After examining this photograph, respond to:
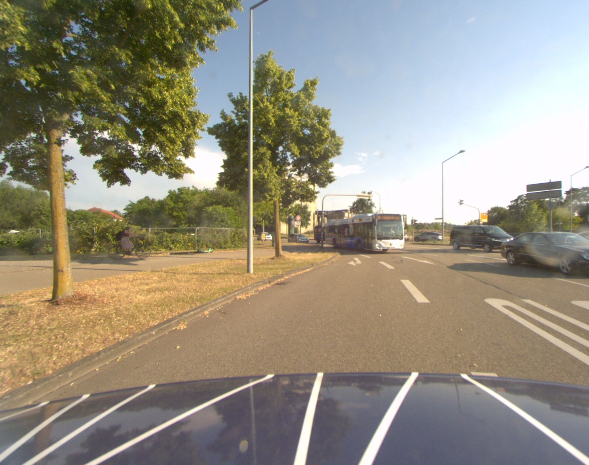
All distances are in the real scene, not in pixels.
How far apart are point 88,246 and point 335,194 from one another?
66.7ft

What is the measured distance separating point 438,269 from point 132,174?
11.5 meters

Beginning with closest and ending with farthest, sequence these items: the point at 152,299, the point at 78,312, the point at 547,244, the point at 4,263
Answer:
1. the point at 78,312
2. the point at 152,299
3. the point at 547,244
4. the point at 4,263

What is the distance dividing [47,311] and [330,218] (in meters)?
23.7

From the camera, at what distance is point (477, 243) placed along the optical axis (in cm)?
1948

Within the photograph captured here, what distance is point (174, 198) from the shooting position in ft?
188

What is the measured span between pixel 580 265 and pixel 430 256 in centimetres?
933

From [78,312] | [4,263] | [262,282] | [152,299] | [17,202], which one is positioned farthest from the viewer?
[17,202]

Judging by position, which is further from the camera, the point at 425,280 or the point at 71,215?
the point at 71,215

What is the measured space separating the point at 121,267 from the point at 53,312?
7588mm

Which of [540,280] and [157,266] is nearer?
[540,280]

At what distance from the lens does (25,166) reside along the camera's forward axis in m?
6.28

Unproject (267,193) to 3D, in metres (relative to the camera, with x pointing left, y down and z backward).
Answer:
(1.01, -1.58, -11.58)

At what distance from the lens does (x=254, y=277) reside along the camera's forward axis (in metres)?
9.97

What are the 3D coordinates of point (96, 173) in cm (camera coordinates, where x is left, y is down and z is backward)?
(471, -144, -728)

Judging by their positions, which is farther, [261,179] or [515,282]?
[261,179]

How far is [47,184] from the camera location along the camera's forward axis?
6.88 metres

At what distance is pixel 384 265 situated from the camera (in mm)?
13620

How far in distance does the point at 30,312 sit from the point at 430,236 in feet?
129

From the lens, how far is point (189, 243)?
24299 millimetres

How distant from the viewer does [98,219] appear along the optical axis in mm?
74485

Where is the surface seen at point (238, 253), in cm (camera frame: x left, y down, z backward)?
(377, 149, -1993)

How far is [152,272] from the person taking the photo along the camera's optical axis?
37.2ft
